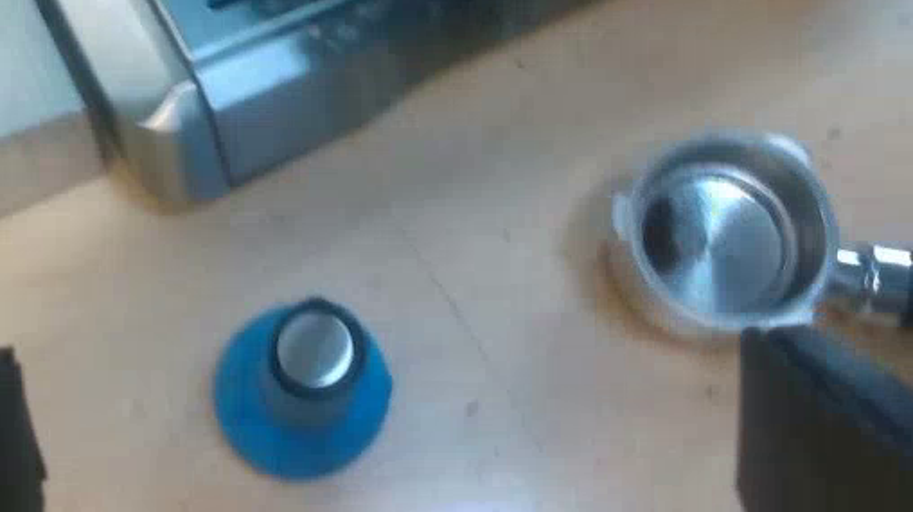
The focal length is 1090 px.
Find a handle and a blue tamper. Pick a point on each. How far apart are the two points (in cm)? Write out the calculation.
Handle: at (870, 282), depth ≈ 32.6 cm
Blue tamper: at (304, 383), depth ≈ 25.3 cm
Difference across the image ≈ 16.5 cm
Depth difference = 32.6 − 25.3 = 7.3 cm
Straight-line distance = √(difference across the image² + depth difference²) = √(16.5² + 7.3²) = 18.0 cm
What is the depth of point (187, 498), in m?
0.306
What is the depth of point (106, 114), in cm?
30.6
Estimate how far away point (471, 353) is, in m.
0.330
